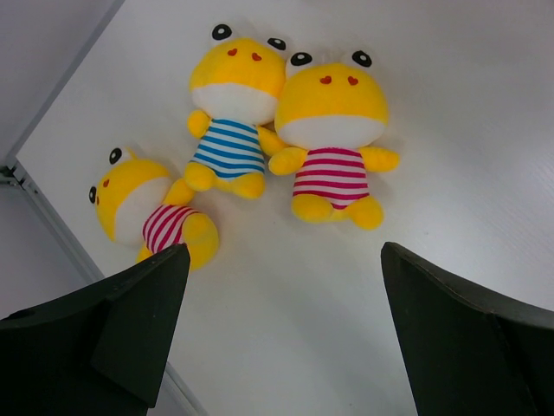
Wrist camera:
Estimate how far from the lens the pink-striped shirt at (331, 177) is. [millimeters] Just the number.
353
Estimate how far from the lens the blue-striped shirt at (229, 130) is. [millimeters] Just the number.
389
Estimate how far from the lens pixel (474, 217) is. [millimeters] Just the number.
375
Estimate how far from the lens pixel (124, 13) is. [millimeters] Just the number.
503
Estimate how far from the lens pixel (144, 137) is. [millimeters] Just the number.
500
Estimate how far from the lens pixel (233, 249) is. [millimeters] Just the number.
465
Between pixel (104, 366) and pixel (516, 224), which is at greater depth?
pixel (516, 224)
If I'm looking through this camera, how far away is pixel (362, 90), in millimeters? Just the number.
339
